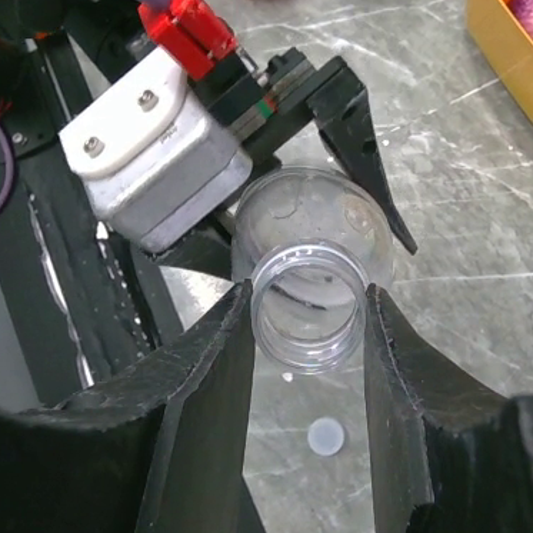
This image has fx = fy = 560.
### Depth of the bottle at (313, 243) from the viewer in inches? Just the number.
6.3

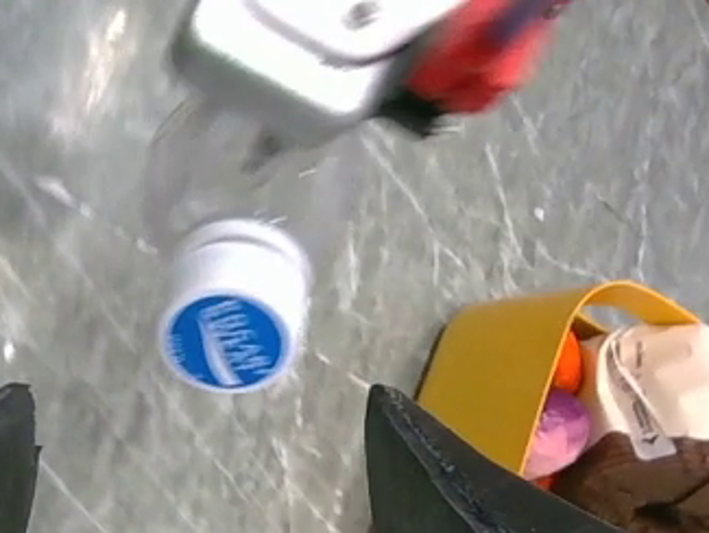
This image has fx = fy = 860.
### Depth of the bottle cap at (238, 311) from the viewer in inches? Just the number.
6.7

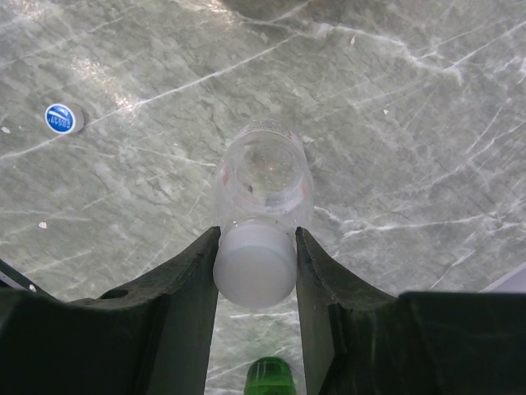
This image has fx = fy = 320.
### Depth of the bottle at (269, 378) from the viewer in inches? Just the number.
15.9

